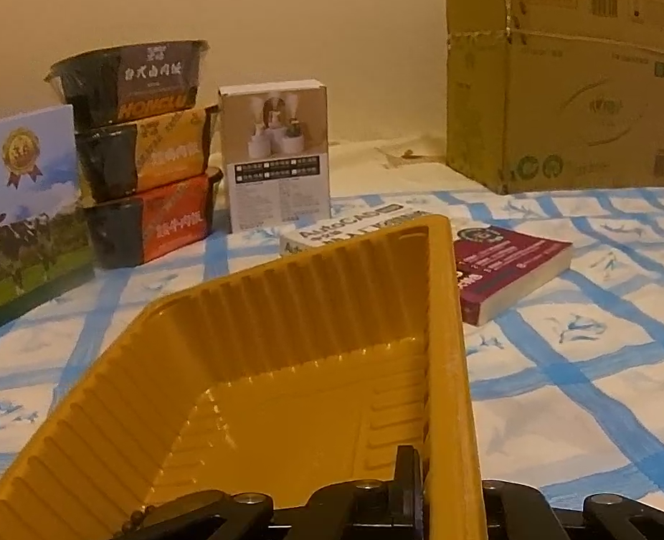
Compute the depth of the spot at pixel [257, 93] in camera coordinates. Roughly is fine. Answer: I'd estimate 25 inches.
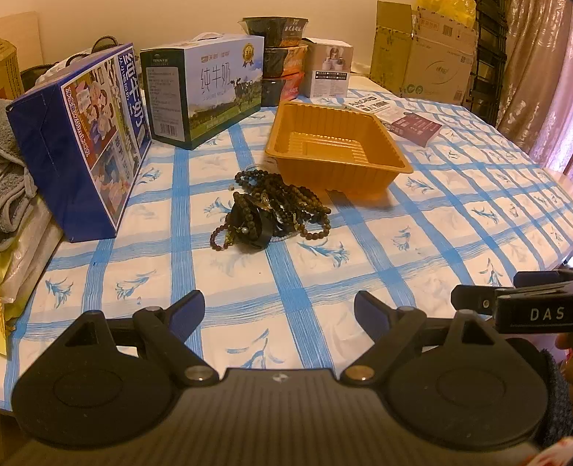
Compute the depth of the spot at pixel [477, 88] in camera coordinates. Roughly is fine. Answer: I'd estimate 51 inches.
